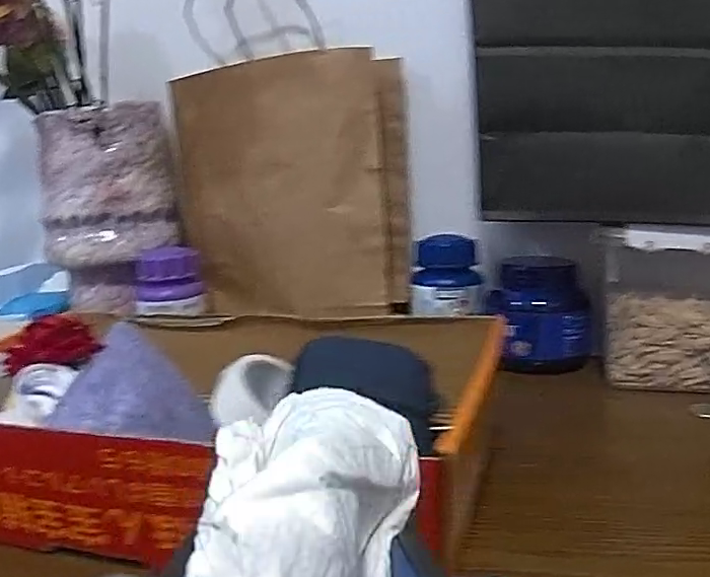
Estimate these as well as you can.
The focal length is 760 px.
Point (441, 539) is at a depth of 26.9 cm.
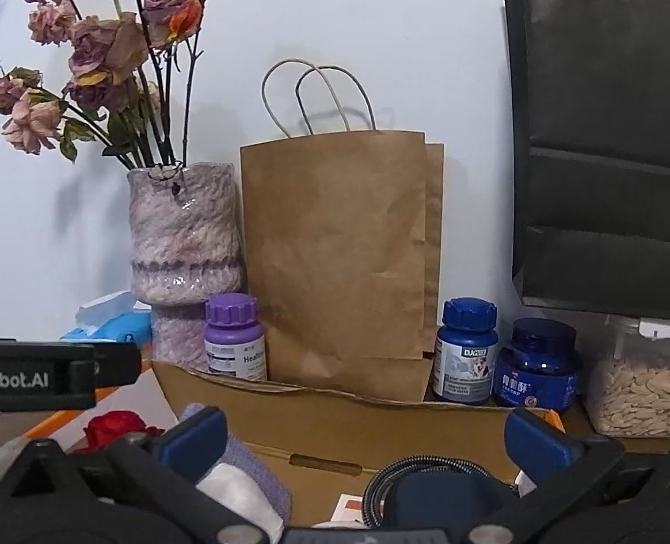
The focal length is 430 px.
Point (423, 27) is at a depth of 40.4 cm.
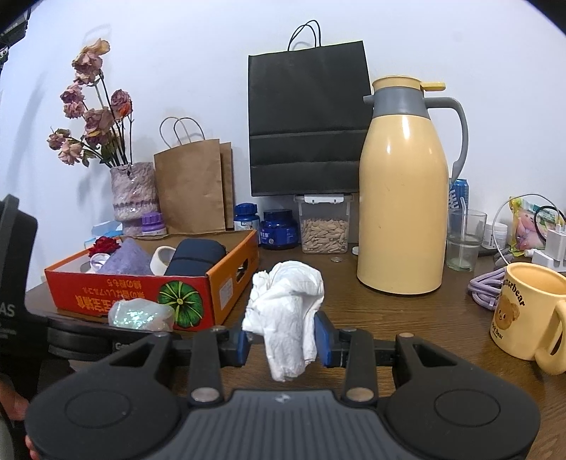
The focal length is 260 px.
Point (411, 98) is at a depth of 28.1 cm.
